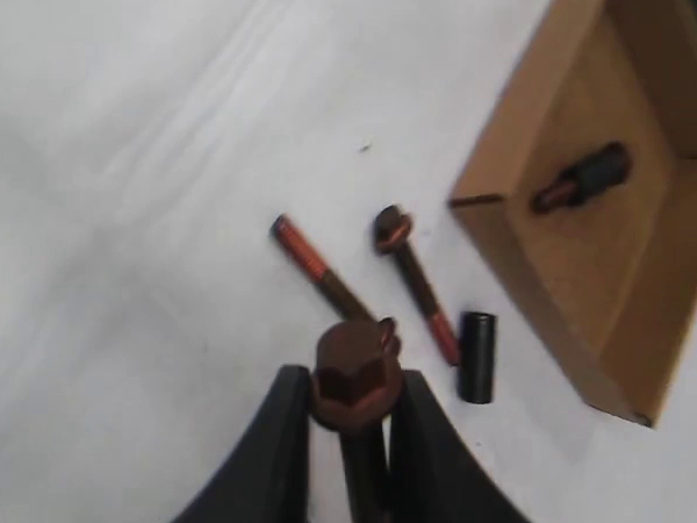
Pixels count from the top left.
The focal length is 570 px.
the bolt at (357, 363) camera range: 10.1 cm
distance camera to the spot at pixel (613, 38): 36.6 cm
Euclidean the spot at pixel (91, 302)–the bolt at (357, 363): 13.4 cm
depth at the spot at pixel (133, 413): 20.6 cm
